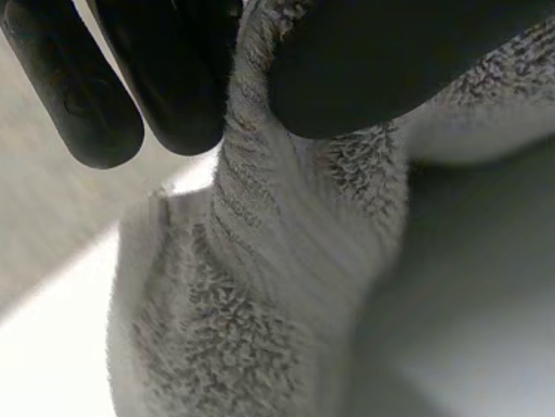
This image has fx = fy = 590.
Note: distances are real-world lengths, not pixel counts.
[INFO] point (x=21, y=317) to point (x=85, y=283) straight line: 0.10 metres
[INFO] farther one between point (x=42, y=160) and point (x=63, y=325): point (x=42, y=160)
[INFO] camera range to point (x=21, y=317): 0.62 metres
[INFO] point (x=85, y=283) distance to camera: 0.59 metres
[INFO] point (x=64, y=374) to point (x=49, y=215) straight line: 0.25 metres
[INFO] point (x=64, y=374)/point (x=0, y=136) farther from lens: point (x=0, y=136)
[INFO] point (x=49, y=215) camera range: 0.66 metres
